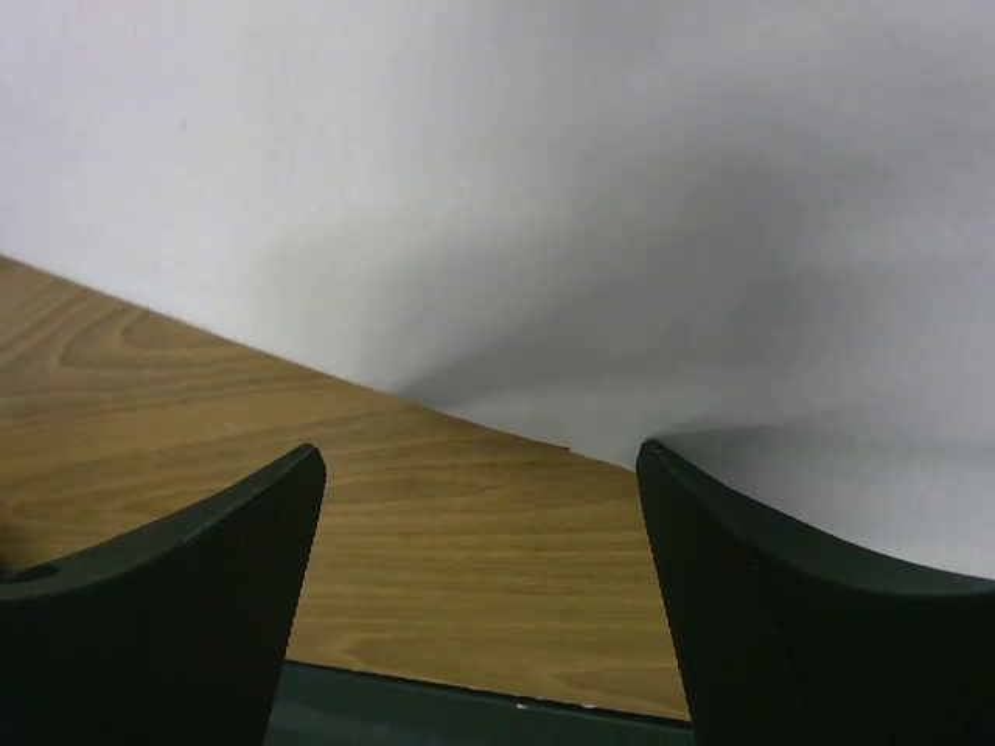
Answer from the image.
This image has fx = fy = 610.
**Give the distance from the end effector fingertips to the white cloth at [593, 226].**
62 millimeters.

